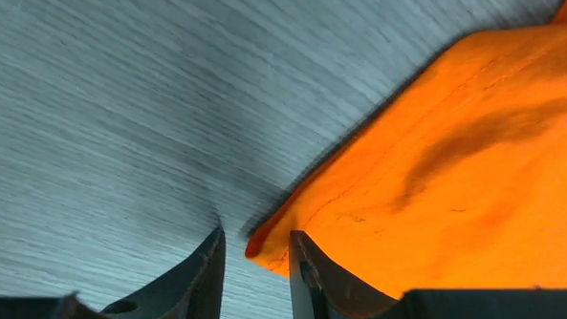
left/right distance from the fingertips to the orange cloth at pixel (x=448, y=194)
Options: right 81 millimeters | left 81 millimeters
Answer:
right 81 millimeters
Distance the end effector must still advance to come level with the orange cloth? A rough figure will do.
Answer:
19 millimeters
